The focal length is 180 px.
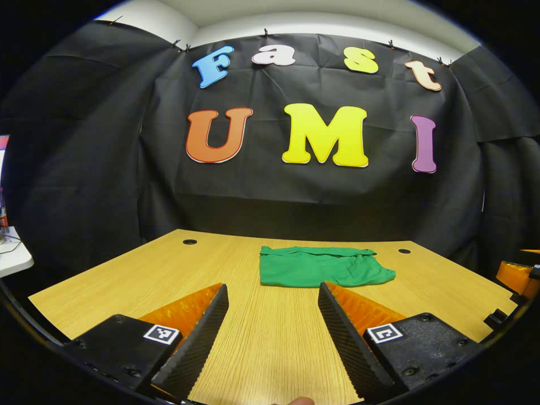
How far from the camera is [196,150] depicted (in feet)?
2.428

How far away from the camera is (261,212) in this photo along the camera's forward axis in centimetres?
73.8

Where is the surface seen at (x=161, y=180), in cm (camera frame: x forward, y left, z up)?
(74.8, 52.0, 12.1)

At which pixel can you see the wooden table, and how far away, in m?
(145, 281), 0.300 m

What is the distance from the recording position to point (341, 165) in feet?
2.258

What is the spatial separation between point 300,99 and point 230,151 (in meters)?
0.418

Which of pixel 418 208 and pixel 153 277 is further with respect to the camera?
pixel 418 208

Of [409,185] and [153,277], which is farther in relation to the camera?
[409,185]

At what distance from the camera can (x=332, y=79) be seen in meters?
0.650

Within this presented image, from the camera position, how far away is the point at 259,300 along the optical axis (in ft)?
0.999

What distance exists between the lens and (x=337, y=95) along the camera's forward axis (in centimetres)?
65.5

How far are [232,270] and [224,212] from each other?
0.365 metres

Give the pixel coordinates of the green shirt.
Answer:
[325,267]

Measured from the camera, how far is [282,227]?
73.6 centimetres

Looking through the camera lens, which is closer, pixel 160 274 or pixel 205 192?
pixel 160 274

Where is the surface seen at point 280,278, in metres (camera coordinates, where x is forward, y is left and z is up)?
(0.393, -0.023, -0.203)

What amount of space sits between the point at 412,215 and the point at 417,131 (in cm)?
45.6

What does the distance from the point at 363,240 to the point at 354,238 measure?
50 millimetres

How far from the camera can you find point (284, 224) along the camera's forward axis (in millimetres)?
734
